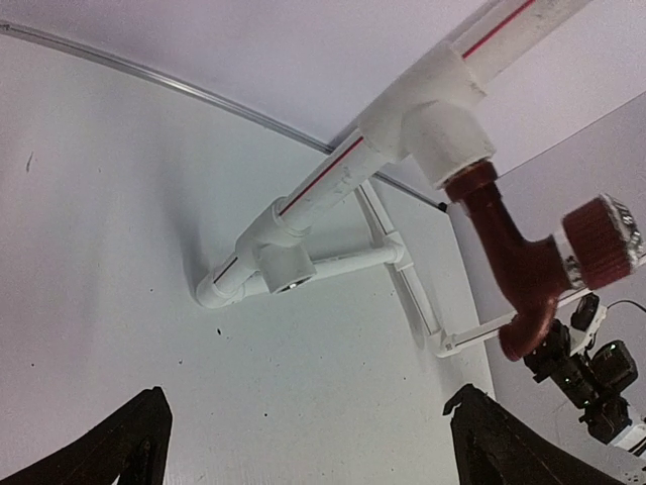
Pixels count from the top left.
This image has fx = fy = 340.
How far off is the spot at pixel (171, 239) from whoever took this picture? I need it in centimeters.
35.9
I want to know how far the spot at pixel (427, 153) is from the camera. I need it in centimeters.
16.1
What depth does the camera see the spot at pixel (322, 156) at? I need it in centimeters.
62.5
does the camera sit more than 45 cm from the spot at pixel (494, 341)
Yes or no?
yes
